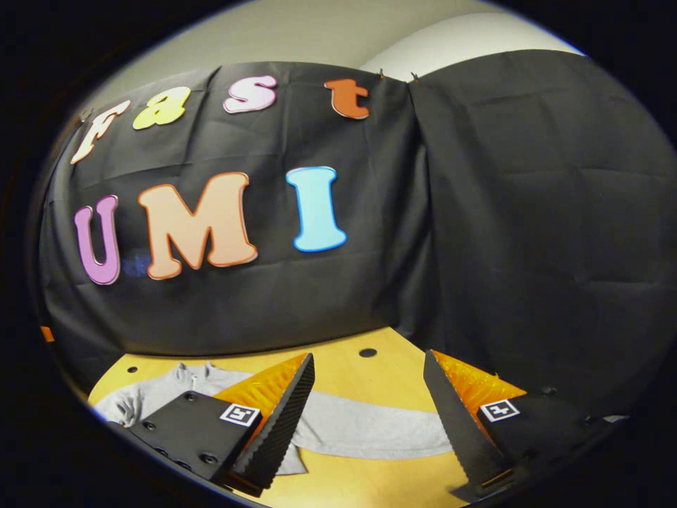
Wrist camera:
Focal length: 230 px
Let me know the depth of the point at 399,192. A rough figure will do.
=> roughly 0.96 meters
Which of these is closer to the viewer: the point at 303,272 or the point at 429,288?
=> the point at 303,272
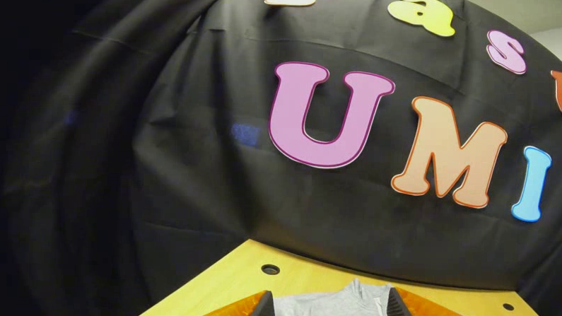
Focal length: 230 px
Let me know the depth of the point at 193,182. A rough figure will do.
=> roughly 0.65 meters
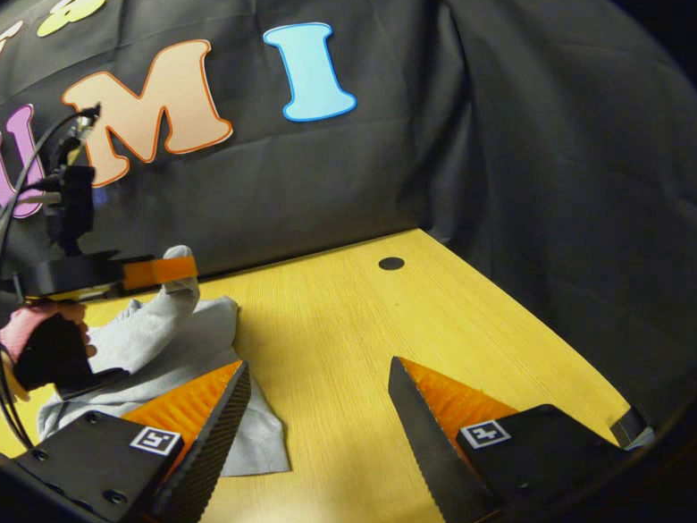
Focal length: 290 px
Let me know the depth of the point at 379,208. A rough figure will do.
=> roughly 0.72 meters
